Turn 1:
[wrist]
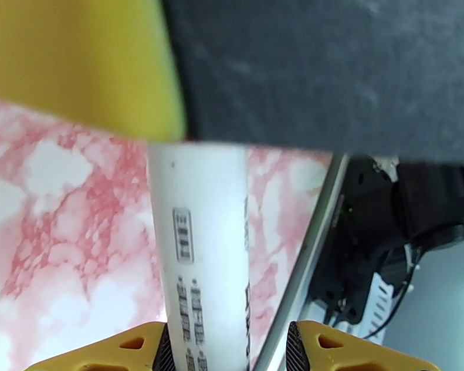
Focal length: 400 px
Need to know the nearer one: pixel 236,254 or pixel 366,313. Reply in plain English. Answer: Pretty sure it's pixel 236,254.
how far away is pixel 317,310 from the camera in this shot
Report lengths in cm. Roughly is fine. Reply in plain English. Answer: It's 34 cm away.
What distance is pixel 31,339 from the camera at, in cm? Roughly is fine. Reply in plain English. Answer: That's 20 cm.
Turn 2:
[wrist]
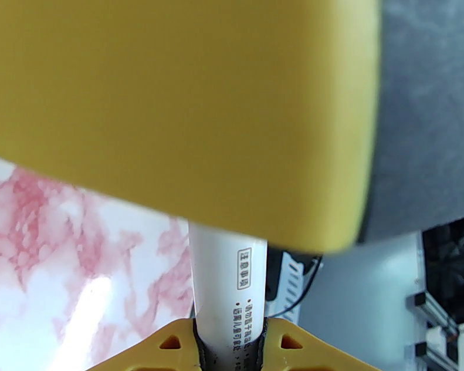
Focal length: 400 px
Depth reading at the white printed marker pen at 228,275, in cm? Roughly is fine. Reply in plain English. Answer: Maybe 7 cm.
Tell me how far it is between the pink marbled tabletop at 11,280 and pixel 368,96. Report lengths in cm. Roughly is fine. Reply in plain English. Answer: ~25 cm
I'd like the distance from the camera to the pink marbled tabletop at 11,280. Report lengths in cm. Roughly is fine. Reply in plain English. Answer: 22 cm or so.
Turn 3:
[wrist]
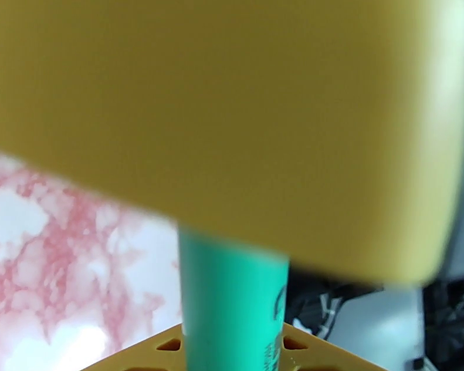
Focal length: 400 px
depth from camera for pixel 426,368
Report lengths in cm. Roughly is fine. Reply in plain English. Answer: That's 67 cm.
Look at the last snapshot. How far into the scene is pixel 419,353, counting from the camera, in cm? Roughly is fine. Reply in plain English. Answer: Roughly 74 cm.
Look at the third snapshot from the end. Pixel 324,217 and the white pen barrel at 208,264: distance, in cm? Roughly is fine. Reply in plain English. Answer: Approximately 33 cm.
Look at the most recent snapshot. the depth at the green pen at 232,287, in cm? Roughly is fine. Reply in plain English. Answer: The camera is 5 cm from the green pen at 232,287.
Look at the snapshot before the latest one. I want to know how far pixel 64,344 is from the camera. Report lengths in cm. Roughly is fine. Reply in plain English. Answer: The camera is 23 cm from pixel 64,344.
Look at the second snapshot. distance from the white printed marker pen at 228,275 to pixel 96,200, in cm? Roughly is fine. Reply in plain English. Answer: Roughly 24 cm.
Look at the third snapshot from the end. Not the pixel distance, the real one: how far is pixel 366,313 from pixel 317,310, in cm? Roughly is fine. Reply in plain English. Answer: Approximately 6 cm.
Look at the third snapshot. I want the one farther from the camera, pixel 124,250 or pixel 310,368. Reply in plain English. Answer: Pixel 124,250 is further away.
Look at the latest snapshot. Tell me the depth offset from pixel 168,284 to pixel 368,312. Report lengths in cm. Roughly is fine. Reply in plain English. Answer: Pixel 368,312 is 28 cm farther back.
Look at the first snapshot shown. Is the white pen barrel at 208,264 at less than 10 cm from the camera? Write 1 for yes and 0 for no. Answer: 1
